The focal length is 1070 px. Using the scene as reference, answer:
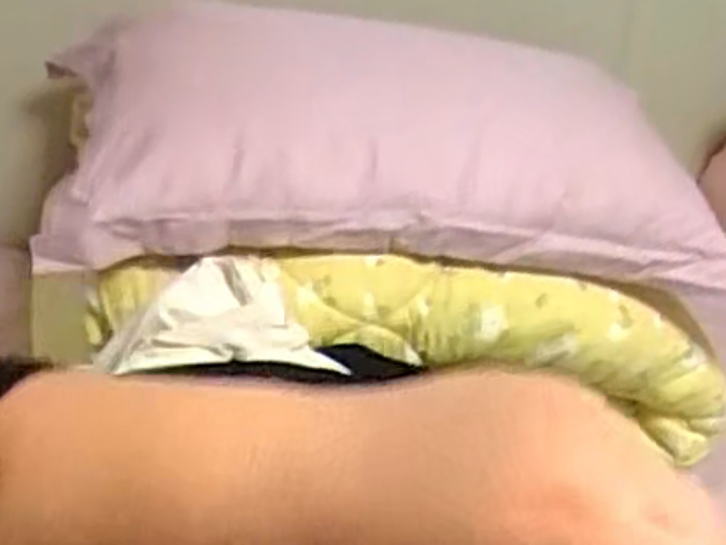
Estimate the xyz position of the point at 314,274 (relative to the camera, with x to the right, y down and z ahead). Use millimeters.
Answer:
(-47, 2, 1036)

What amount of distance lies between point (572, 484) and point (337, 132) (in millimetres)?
978

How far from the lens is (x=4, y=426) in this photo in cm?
28.1

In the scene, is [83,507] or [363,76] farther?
[363,76]

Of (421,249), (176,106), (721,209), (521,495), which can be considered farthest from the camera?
(721,209)

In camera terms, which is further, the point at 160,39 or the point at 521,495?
the point at 160,39

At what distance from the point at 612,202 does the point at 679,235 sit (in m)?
0.076

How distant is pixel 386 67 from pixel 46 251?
0.435 metres

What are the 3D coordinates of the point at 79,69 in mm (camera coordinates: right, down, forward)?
(-322, -231, 1223)

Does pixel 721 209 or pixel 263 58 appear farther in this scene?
pixel 721 209

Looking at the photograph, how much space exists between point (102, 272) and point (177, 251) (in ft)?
0.248

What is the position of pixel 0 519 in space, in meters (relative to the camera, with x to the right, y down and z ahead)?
(-0.092, 0.063, 0.268)

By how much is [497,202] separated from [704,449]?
37.5cm

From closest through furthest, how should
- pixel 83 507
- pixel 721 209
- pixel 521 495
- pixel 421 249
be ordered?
pixel 521 495 < pixel 83 507 < pixel 421 249 < pixel 721 209

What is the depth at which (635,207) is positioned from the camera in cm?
111.5

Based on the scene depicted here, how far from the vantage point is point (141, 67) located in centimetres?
114.3

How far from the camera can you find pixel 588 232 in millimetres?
1113

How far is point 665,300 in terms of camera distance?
111.5 cm

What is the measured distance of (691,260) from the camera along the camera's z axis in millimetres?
1082

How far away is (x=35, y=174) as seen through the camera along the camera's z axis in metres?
1.441

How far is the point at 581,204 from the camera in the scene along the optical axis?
112.7 centimetres

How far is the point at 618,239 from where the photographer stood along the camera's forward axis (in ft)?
3.642

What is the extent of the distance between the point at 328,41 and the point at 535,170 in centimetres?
26.0
